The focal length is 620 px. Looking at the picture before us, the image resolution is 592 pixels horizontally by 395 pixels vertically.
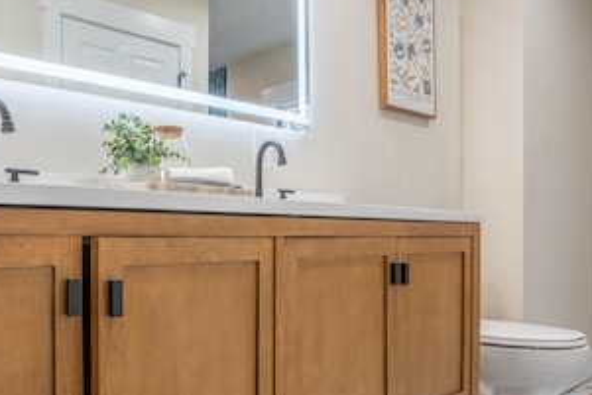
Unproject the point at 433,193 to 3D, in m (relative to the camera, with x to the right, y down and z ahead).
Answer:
(0.62, -0.01, 2.82)

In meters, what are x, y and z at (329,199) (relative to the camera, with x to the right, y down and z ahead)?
(0.11, 0.01, 2.14)

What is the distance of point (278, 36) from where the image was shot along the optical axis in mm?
2110

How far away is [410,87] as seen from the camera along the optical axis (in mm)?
2647

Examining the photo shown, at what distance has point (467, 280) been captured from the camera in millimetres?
1774

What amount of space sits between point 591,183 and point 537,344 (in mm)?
1765

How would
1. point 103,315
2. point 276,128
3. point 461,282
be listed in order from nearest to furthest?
1. point 103,315
2. point 461,282
3. point 276,128

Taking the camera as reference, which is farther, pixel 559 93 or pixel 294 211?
pixel 559 93

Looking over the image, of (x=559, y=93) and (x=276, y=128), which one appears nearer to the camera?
(x=276, y=128)

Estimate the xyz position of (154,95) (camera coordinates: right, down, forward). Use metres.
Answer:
(-0.39, -0.28, 1.73)

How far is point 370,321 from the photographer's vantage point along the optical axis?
55.9 inches

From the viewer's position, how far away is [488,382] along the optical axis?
226 centimetres

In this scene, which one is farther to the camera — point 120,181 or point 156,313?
point 120,181

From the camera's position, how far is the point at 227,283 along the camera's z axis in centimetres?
111

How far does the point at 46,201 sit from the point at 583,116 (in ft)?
10.7

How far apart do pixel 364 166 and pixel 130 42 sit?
107 centimetres

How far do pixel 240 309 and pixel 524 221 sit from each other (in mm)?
2025

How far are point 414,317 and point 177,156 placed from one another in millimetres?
743

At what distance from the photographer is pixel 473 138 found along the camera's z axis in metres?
2.99

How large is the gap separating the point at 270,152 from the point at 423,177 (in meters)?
0.95

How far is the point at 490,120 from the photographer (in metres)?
2.93

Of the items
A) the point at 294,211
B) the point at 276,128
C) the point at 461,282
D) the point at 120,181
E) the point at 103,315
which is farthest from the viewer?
the point at 276,128

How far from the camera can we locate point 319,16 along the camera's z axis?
2.26m
